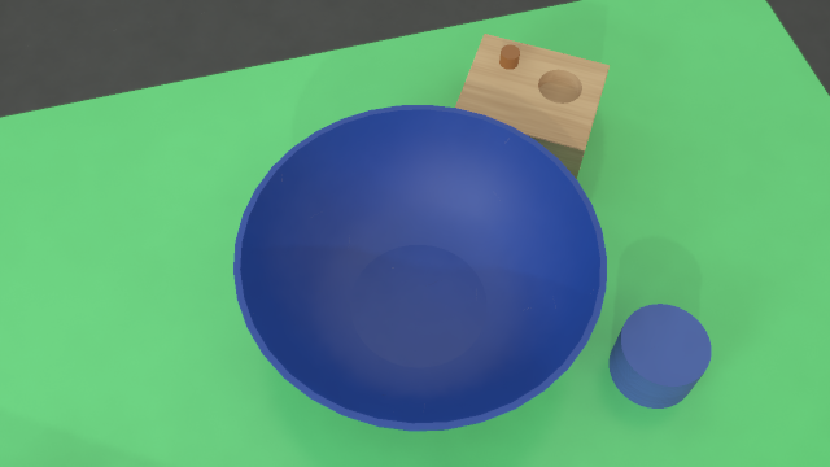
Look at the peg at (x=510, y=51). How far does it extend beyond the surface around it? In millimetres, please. 8 millimetres
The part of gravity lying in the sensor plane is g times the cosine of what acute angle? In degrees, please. 59 degrees
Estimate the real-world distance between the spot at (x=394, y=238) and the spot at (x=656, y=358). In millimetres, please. 142 millimetres
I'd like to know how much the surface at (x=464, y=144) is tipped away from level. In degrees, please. 64 degrees
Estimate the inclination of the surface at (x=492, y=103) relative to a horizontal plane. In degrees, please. 0 degrees
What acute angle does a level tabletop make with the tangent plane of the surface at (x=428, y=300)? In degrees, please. 0 degrees
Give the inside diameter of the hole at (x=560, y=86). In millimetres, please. 23 millimetres
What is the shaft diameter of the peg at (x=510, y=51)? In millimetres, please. 10 millimetres
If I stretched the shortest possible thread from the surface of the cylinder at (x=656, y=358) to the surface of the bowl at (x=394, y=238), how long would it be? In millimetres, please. 23 millimetres
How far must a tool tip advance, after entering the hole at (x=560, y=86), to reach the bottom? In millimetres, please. 9 millimetres
